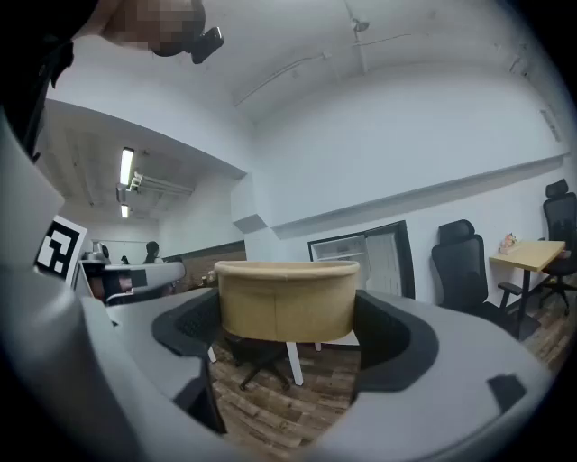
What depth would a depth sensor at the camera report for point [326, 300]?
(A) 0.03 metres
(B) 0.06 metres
B
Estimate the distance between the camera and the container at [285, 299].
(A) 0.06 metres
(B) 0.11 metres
A
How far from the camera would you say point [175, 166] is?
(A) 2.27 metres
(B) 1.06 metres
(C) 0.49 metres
A
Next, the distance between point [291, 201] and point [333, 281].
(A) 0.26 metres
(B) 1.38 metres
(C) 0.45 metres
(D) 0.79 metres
B
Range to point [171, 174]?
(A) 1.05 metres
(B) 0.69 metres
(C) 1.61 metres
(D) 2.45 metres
D
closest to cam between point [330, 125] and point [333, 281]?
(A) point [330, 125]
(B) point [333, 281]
B
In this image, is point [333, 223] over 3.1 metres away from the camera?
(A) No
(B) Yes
A
